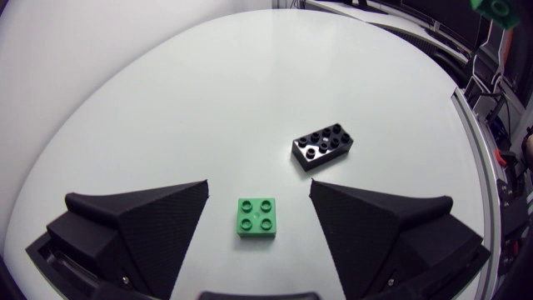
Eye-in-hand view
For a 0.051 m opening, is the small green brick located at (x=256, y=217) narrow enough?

yes

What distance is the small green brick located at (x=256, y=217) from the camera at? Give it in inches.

5.6 in or so.

